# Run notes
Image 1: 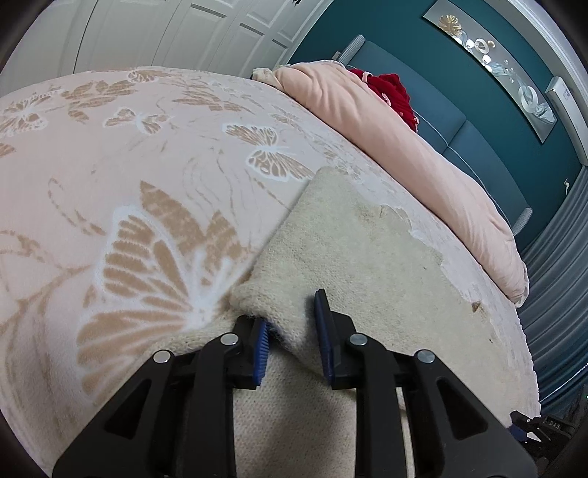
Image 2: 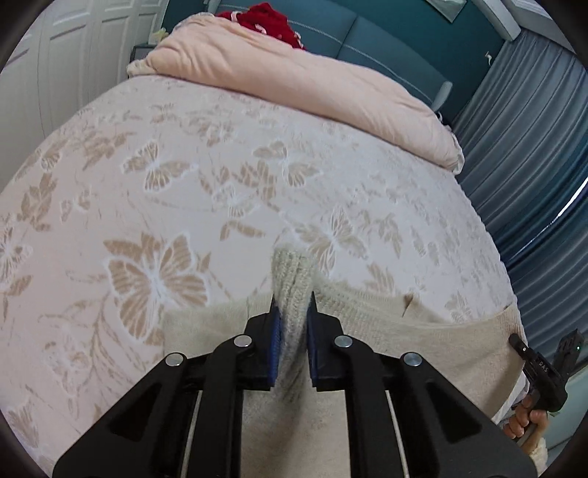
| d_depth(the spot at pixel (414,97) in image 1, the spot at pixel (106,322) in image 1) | 109.8 cm |
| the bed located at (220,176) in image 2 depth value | 35.8 cm |
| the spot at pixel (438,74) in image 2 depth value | 123.3 cm |
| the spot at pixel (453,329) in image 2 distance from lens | 23.9 cm |
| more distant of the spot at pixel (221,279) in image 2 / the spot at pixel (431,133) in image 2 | the spot at pixel (431,133) in image 2 |
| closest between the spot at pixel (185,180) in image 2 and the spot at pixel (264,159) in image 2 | the spot at pixel (185,180) in image 2 |
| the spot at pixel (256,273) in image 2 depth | 28.3 cm |
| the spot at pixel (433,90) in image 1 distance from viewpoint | 110.4 cm |
